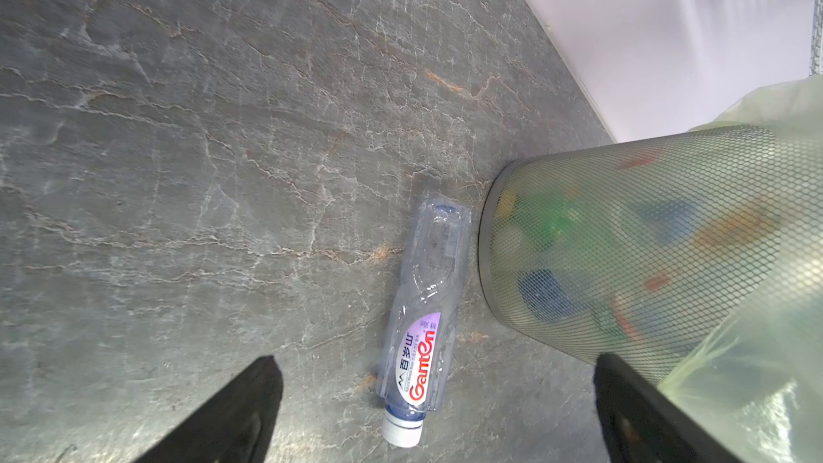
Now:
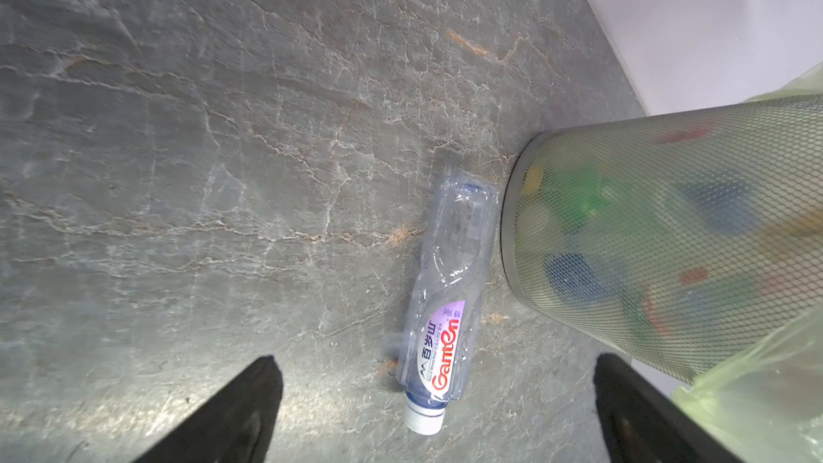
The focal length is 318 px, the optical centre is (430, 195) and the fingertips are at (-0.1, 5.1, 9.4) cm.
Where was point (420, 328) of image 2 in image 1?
[399, 342]
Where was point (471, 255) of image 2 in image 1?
[446, 271]
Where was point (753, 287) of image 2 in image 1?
[691, 291]
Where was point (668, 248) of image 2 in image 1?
[621, 260]
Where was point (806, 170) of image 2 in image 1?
[731, 190]
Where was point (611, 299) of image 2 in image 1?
[577, 311]
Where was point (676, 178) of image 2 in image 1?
[629, 199]
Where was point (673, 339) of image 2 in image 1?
[632, 346]
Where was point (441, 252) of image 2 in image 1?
[420, 270]
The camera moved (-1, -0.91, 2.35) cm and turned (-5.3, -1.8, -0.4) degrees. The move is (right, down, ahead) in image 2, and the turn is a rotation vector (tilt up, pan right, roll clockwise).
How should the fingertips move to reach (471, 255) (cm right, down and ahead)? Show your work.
Match in image 1: (446, 271)
Lens distortion: small
Without the rotation = (446, 271) rotated by (5.3, 1.8, 0.4) degrees = (455, 241)
Shift in x = 455 − 471 = -16 px
Pixels from centre = 455 − 430 = 25 px
Depth = (focal length × move right − pixels from centre × move ahead) ÷ shift = (318 × (-1) − 25 × 2.35) ÷ (-16) = (-318 − 58.75) ÷ (-16) = -376.75 ÷ (-16) = 23.5 cm
Right of the camera ≈ 3.0 cm
Down from the camera ≈ 4.2 cm
Offset = (right, down, depth) − fingertips = (3.0, 4.2, 23.5) − (-0.1, 5.1, 9.4) = (3.1, -0.9, 14.1) cm
Would closing now pinch that exact spot? no
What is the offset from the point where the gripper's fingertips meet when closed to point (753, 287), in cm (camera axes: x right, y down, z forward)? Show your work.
Match in image 1: (691, 291)
Lens distortion: small
Without the rotation = (691, 291) rotated by (5.3, 1.8, 0.4) degrees = (701, 264)
Shift in x = 701 − 753 = -52 px
Pixels from centre = 701 − 430 = 271 px
Depth = (focal length × move right − pixels from centre × move ahead) ÷ shift = (318 × (-1) − 271 × 2.35) ÷ (-52) = (-318 − 636.85) ÷ (-52) = -954.85 ÷ (-52) = 18.4 cm
Right of the camera ≈ 18.7 cm
Down from the camera ≈ 5.0 cm
Offset = (right, down, depth) − fingertips = (18.7, 5.0, 18.4) − (-0.1, 5.1, 9.4) = (18.8, -0.1, 9.0) cm
Would closing now pinch that exact spot? no
